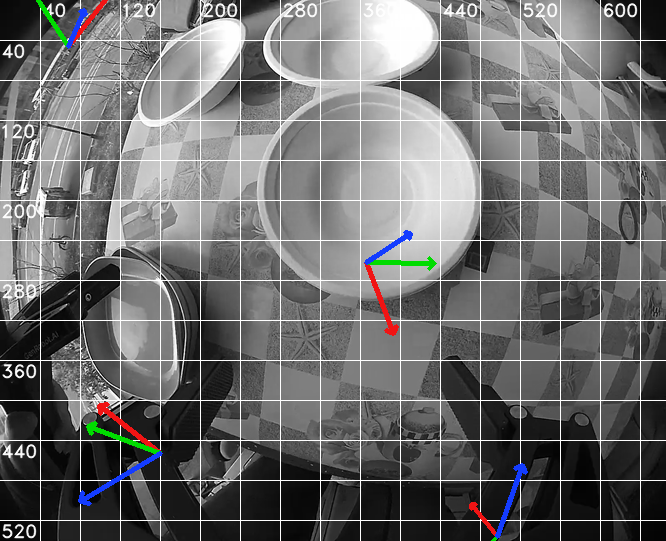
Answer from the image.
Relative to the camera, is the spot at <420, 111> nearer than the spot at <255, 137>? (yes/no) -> yes
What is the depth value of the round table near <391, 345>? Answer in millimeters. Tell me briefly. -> It's 184 mm away.
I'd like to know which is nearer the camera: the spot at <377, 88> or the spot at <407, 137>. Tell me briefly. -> The nearer one is the spot at <377, 88>.
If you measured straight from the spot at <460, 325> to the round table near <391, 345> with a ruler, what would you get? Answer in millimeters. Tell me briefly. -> Somewhere around 54 mm.
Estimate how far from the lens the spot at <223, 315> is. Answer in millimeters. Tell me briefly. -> That's 206 mm.
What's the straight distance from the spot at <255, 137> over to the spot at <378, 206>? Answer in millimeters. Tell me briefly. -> About 117 mm.
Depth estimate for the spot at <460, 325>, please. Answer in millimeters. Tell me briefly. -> It's 173 mm away.
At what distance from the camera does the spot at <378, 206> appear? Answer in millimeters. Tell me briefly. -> That's 173 mm.
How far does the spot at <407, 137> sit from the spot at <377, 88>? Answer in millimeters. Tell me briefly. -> I'd say 40 mm.
